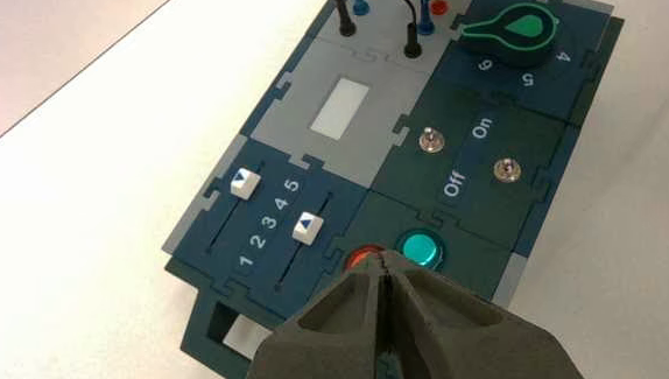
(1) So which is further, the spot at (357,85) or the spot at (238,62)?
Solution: spot at (238,62)
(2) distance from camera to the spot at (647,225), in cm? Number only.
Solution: 38.4
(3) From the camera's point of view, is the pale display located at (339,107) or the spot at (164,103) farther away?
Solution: spot at (164,103)
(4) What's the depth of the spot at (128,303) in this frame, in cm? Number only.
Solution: 43.1
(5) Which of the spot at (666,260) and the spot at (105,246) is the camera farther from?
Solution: spot at (105,246)
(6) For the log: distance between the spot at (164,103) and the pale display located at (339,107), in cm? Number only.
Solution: 22.6
